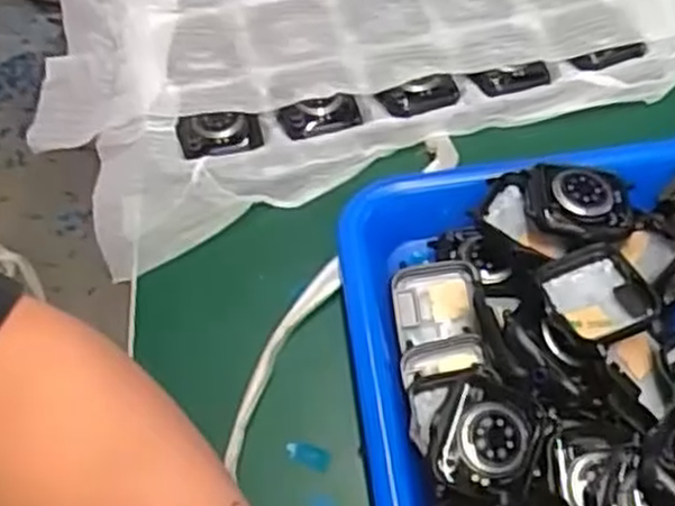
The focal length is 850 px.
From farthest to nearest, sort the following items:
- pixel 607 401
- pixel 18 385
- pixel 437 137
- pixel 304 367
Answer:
pixel 437 137, pixel 304 367, pixel 607 401, pixel 18 385

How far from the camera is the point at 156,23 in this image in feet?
1.493

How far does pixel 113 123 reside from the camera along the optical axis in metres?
0.422

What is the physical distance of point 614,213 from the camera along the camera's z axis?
0.335m

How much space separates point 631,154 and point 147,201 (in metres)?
0.218

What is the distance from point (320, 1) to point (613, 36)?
0.514 feet

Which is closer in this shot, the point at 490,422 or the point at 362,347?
the point at 490,422

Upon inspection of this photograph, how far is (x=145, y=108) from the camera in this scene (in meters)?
0.413

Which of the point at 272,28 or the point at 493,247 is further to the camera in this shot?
the point at 272,28

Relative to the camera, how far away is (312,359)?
1.154 feet

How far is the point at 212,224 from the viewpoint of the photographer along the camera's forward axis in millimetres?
383

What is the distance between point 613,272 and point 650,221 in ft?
0.106

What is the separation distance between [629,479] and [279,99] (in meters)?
0.246

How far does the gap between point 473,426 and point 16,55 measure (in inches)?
59.00

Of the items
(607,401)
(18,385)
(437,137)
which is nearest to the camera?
(18,385)

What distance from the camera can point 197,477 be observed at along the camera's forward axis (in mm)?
260

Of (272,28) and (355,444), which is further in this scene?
(272,28)

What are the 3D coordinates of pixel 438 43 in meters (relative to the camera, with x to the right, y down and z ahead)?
(0.053, -0.109, 0.438)

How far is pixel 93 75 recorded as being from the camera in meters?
0.460

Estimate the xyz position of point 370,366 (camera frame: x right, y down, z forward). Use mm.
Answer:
(13, 44, 329)

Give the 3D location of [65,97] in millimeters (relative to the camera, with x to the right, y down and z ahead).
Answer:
(-140, -82, 459)

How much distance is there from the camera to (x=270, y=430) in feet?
1.096

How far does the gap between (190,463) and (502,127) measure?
0.234m
